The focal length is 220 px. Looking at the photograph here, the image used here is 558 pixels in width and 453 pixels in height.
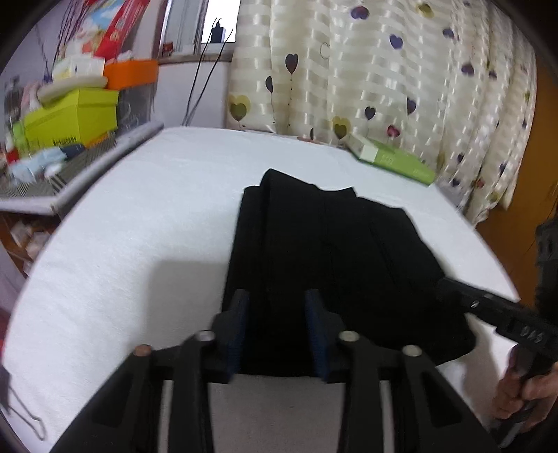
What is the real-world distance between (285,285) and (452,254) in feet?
0.986

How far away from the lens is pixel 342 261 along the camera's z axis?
16.9 cm

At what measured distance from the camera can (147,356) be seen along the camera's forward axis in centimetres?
6.3

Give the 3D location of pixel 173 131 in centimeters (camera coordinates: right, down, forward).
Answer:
(-23.7, -25.2, 41.4)

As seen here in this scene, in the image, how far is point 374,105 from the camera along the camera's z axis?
499 millimetres

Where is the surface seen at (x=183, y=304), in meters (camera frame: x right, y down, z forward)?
(-0.067, 0.047, 0.141)

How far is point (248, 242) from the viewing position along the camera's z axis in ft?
0.572

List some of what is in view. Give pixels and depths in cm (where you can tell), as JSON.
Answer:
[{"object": "white padded table", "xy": [146, 223], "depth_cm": 19.1}, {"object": "cluttered shelf", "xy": [70, 139]}, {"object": "green box", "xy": [391, 159], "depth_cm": 43.7}, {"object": "heart-patterned curtain", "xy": [384, 77], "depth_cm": 42.6}]

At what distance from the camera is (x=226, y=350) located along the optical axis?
7.3cm

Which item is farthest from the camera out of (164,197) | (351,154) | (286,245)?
(351,154)

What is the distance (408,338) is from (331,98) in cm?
63.1

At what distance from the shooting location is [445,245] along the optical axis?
0.270 meters

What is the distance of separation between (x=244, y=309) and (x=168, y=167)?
27.2cm

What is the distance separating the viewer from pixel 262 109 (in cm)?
47.0

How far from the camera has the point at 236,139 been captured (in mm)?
411

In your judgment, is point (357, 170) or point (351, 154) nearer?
point (357, 170)

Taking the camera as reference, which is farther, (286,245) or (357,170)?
(357,170)

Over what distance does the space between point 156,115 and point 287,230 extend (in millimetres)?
675
